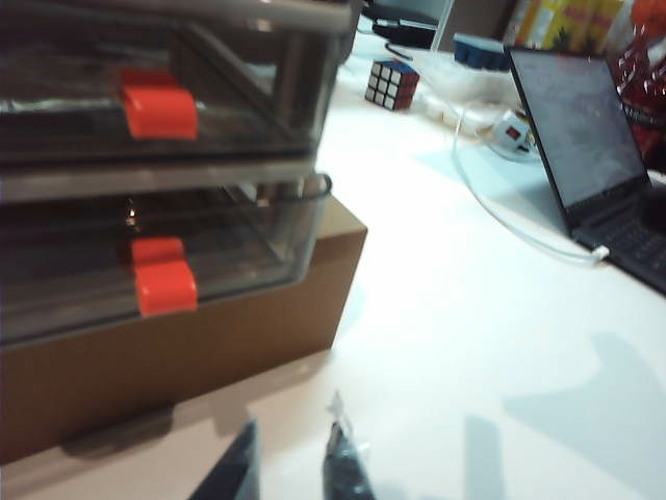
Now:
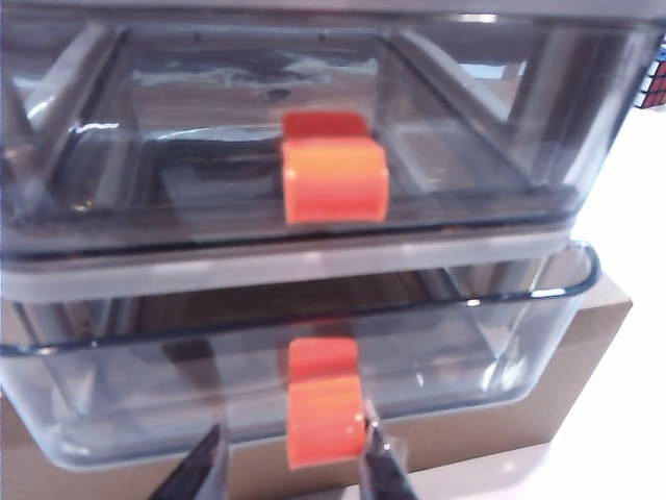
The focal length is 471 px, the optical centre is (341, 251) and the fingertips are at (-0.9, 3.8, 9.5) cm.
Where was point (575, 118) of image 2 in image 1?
[308, 95]
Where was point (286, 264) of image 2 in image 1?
[126, 178]
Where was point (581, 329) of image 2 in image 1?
[337, 250]
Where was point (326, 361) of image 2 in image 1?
[160, 253]
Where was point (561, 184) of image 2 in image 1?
[305, 135]
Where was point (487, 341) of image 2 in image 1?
[274, 252]
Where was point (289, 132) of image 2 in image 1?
[126, 83]
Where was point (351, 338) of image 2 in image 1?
[176, 239]
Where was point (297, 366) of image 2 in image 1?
[139, 257]
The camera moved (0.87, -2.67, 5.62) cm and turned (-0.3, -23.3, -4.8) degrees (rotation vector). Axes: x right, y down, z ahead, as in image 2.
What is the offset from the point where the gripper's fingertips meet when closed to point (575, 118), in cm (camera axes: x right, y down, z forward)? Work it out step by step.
Match in image 1: (308, 95)
Lens distortion: small
Corrected for the turn = (308, 95) rotated by (0.3, 23.3, 4.8) degrees = (520, 88)
Parallax in x = 520 − 575 = -55 px
Pixels from centre = 520 − 341 = 179 px
Depth = (focal length × move right − pixels from centre × move ahead) / parallax = (471 × 0.87 − 179 × 5.62) / (-55) = (409.77 − 1005.98) / (-55) = -596.21 / (-55) = 10.8 cm
Right of the camera = (x − centre x) × depth / focal length = (575 − 341) × 10.8 / 471 = 5.4 cm
Down from the camera = (y − centre y) × depth / focal length = (118 − 251) × 10.8 / 471 = -3.0 cm
Offset = (right, down, depth) − fingertips = (5.4, -3.0, 10.8) − (-0.9, 3.8, 9.5) = (6.3, -6.8, 1.3) cm
Between the fingers? no
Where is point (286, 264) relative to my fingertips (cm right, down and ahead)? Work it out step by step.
Match in image 1: (126, 178)
Lens distortion: small
Corrected for the turn = (126, 178) rotated by (0.3, 23.3, 4.8) degrees = (337, 173)
Parallax in y = 173 − 264 = -91 px
Pixels from centre = 173 − 251 = -78 px
Depth = (focal length × move down − pixels from centre × move ahead) / parallax = (471 × (-2.67) − (-78) × 5.62) / (-91) = (-1257.57 − (-438.36)) / (-91) = -819.21 / (-91) = 9.0 cm
Right of the camera = (x − centre x) × depth / focal length = (286 − 341) × 9.0 / 471 = -1.1 cm
Down from the camera = (y − centre y) × depth / focal length = (264 − 251) × 9.0 / 471 = 0.2 cm
Offset = (right, down, depth) − fingertips = (-1.1, 0.2, 9.0) − (-0.9, 3.8, 9.5) = (-0.2, -3.6, -0.5) cm
Between the fingers? no
